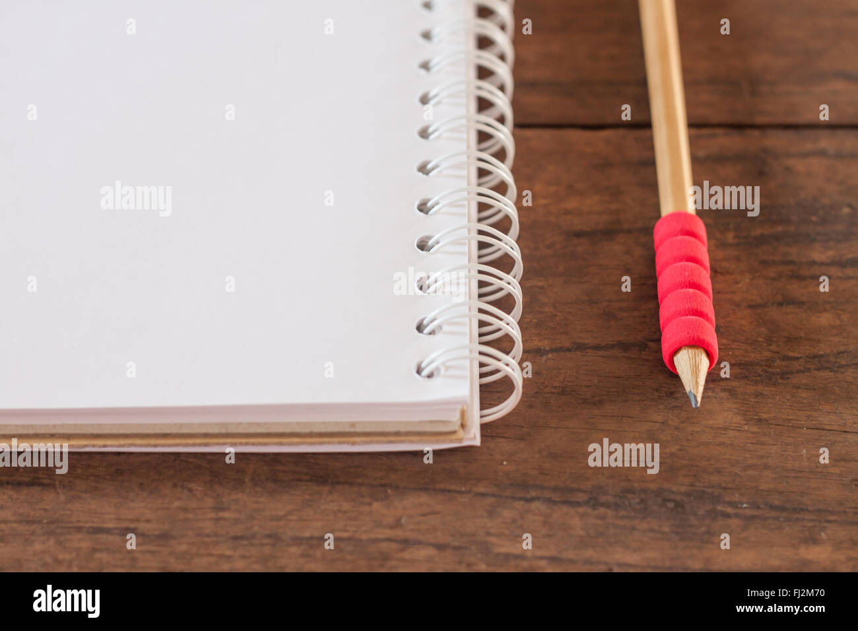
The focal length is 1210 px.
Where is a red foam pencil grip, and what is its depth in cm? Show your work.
Pixel: (685, 286)
Opposite edges: (678, 212), (709, 368)
Apparent span = sqrt((709 - 678)**2 + (368 - 212)**2) = 159 px
True span ~ 3.2 cm
Distance = focal length * true span / apparent span = 1210 * 3.2 / 159 = 24.4 cm
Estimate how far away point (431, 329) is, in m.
0.234
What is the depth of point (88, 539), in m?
0.229
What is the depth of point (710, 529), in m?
0.230
